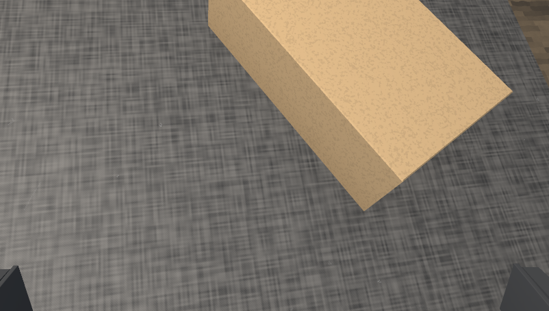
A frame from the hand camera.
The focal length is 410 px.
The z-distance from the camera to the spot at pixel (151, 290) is 10.5 inches.
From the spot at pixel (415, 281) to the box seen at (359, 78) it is 5.9 inches.
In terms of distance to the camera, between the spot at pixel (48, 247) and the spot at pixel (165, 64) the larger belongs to the spot at pixel (165, 64).
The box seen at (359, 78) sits 10.8 inches from the camera.
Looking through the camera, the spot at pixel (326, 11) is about 11.6 inches away.
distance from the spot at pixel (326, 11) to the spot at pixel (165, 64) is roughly 5.4 inches
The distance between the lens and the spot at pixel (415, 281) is 11.7 inches.
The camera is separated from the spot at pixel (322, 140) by 11.9 inches.
